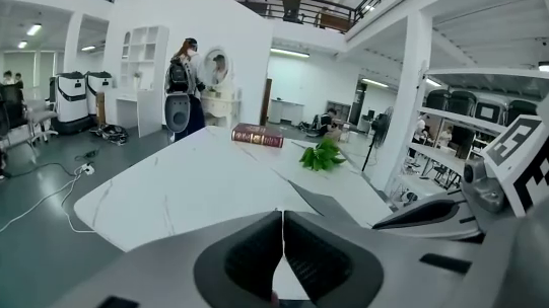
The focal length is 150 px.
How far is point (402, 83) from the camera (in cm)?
159.3
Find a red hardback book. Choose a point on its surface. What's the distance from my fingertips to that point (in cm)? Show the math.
Where the fingertips would meet: at (291, 204), depth ≈ 11.0 cm
Red hardback book: at (255, 134), depth ≈ 65.9 cm
Forward = object depth − fingertip depth = 65.9 − 11.0 = 54.9 cm
Right of the fingertips ≈ -11.9 cm
Down from the fingertips ≈ -5.0 cm
Total distance = √(forward² + right² + down²) = √(54.9² + (-11.9)² + (-5.0)²) = 56.4 cm
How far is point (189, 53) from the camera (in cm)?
163.0
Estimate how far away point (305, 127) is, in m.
4.823
